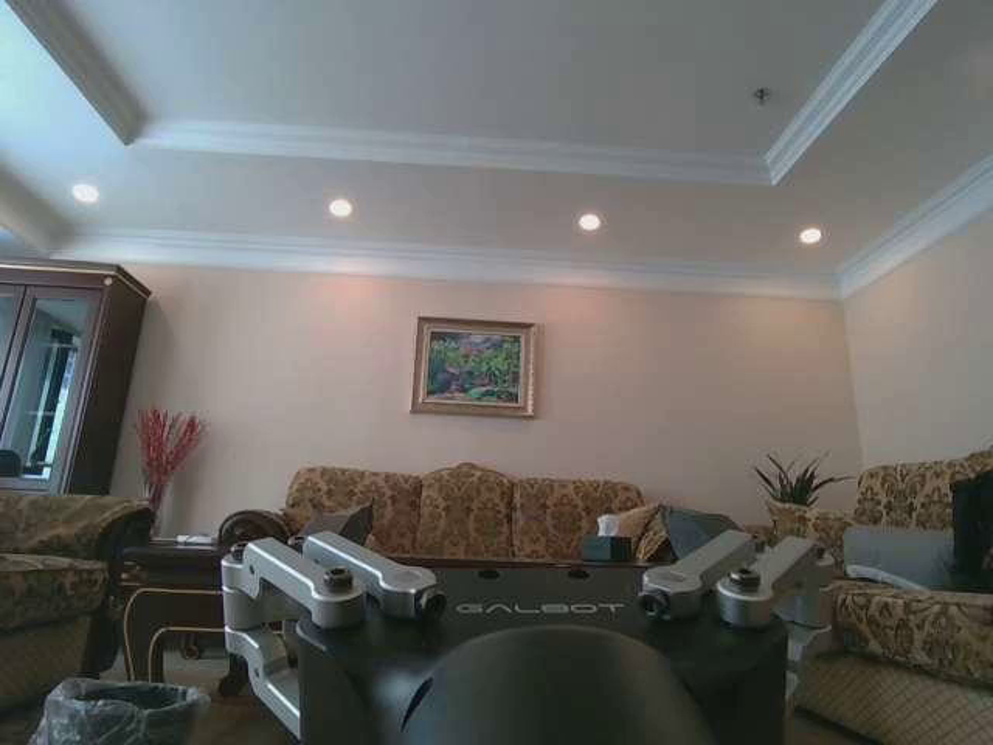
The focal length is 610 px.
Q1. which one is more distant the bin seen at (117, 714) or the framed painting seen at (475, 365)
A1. The framed painting

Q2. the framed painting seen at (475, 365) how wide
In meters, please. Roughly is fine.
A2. 0.8 m

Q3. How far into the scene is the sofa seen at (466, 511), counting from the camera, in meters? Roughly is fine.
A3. 3.4 m

